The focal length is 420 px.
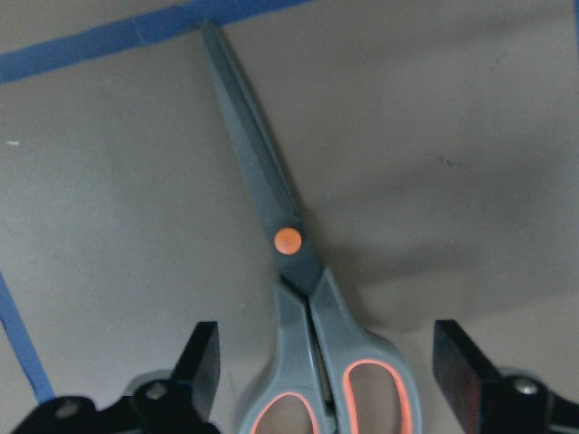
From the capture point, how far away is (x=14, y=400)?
0.648 feet

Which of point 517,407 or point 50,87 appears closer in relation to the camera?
point 517,407

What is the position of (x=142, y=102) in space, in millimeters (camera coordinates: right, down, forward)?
(-59, -44, 162)

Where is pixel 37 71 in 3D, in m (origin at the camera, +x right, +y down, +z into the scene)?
(-0.100, -0.057, 0.163)

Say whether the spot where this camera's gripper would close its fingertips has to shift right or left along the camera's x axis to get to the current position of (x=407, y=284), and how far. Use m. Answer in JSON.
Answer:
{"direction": "right", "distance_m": 0.035}

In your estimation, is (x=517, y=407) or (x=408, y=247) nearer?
(x=517, y=407)

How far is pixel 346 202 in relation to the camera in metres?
0.165

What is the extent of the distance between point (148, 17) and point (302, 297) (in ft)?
0.403

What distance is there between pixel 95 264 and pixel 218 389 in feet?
0.253

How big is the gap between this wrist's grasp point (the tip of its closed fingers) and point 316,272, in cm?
3.7

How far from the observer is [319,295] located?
0.166 metres

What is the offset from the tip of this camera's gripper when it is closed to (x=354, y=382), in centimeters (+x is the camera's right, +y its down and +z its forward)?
(1.4, 1.3, 2.0)

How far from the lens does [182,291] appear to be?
7.03 inches

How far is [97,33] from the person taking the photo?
159 millimetres

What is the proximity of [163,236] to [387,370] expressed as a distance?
0.108m

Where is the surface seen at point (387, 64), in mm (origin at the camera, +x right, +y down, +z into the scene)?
(34, -55, 153)

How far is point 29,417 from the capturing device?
0.095 m

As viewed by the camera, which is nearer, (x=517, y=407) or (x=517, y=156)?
(x=517, y=407)

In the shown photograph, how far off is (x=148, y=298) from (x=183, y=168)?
0.059 m

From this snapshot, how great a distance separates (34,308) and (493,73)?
21.2cm

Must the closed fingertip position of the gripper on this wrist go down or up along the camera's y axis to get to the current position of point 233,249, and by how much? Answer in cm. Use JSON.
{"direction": "up", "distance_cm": 4.5}

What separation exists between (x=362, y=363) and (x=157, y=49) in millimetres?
146

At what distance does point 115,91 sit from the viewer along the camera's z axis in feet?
0.531

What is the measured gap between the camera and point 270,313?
0.584 feet

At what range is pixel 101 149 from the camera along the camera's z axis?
167 mm
